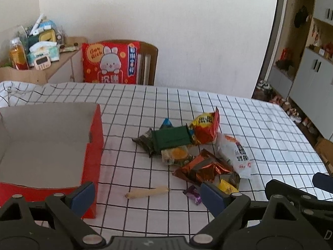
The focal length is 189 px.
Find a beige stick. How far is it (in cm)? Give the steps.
Position in the image: (147, 192)
Opposite edges: (124, 195), (169, 189)
Size in pixels = √((169 - 124)² + (195 - 189)²) = 45 px
Real size ≈ 8.6 cm
Depth = focal length · real size / size in pixels = 189 · 8.6 / 45 = 36.1 cm
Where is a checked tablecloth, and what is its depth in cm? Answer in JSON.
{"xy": [238, 112], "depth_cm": 59.2}
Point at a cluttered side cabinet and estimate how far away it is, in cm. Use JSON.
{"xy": [32, 56], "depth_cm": 72.0}
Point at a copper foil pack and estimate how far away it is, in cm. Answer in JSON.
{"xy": [205, 170], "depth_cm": 34.9}
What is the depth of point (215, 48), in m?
1.119
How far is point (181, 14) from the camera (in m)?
0.980
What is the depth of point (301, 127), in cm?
188.1
